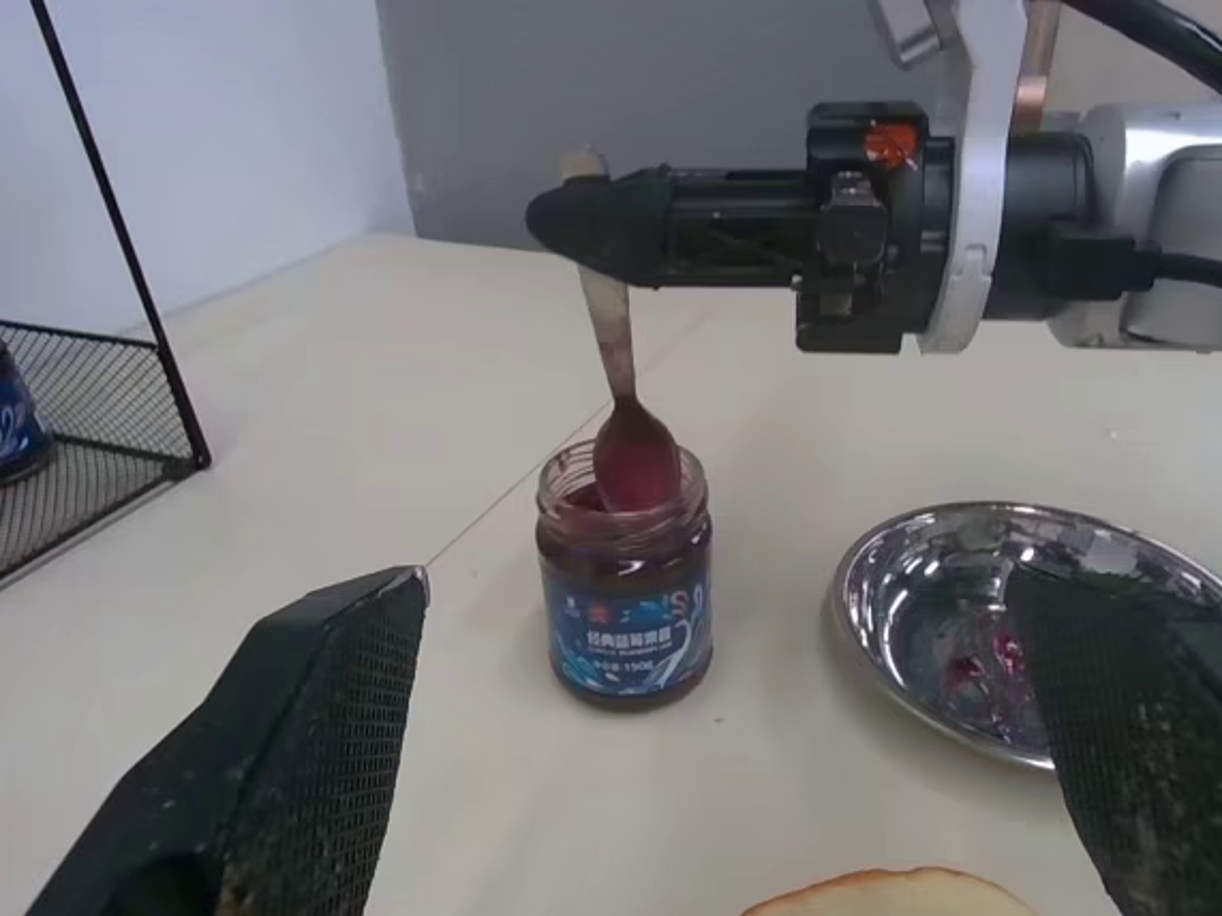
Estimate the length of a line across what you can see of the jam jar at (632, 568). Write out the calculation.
Actual size ≈ 5.1 cm
Opposite edges: (540, 568), (709, 568)
Size in pixels = 709 - 540 = 169 px
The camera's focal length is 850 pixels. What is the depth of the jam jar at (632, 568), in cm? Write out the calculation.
Depth = focal length · actual size / size in pixels = 850 · 5.1 / 169 = 25.7 cm
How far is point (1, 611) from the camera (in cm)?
33.9
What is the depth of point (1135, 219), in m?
0.191
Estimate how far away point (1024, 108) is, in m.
0.199
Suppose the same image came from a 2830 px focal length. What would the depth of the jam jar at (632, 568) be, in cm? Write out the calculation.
Depth = focal length · actual size / size in pixels = 2830 · 5.1 / 169 = 85.4 cm
